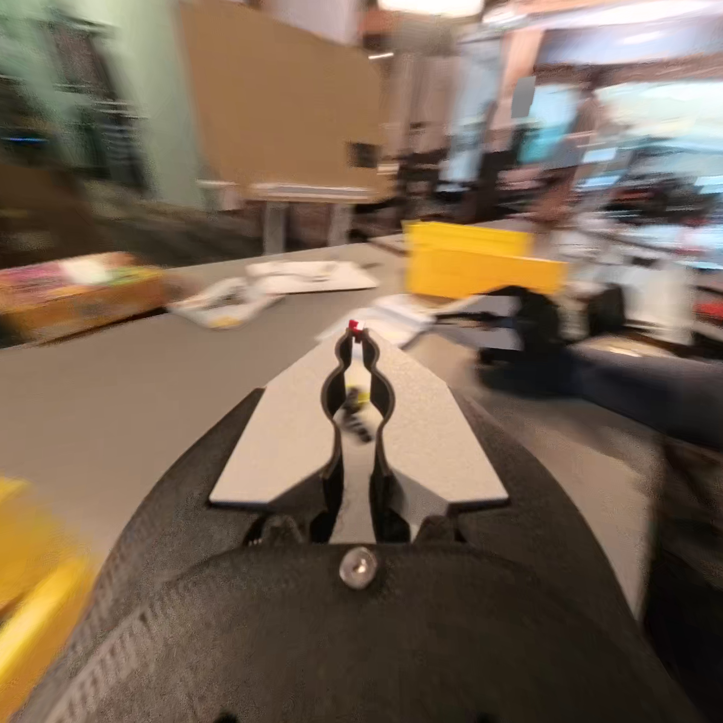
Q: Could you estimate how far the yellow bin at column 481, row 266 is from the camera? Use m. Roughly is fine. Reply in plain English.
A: Depth: 0.58 m.
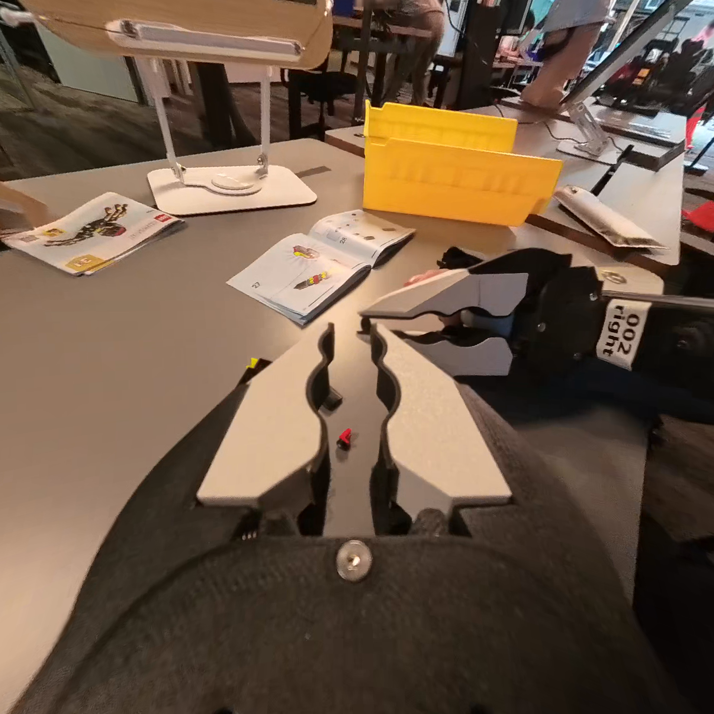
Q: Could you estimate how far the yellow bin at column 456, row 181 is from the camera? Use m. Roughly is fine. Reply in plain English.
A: Depth: 0.44 m.
